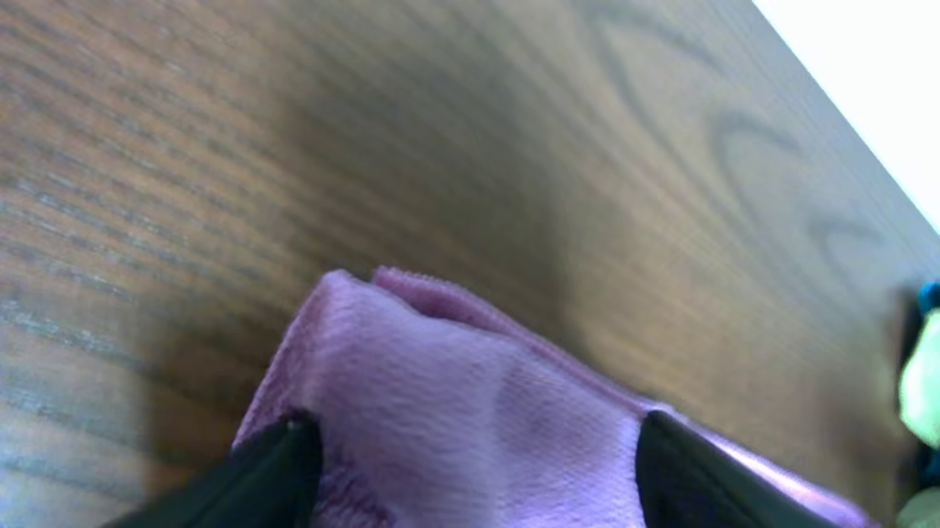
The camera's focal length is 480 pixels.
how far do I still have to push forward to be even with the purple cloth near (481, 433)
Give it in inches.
0.7

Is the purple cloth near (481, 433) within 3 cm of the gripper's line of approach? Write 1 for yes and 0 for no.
1

